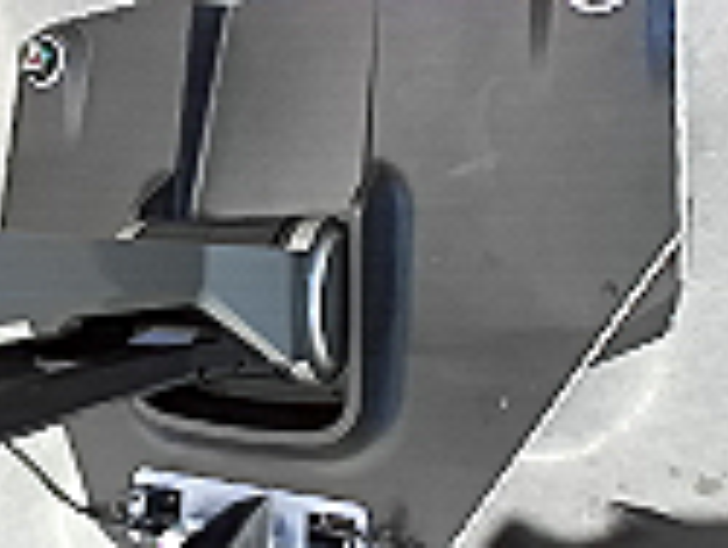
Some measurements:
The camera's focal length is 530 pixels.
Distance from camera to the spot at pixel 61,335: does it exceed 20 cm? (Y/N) Y
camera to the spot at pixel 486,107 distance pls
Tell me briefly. Looks like 41 cm.
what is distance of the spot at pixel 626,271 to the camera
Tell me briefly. Around 37 cm.
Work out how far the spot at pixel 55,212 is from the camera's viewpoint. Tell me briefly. Maybe 54 cm.
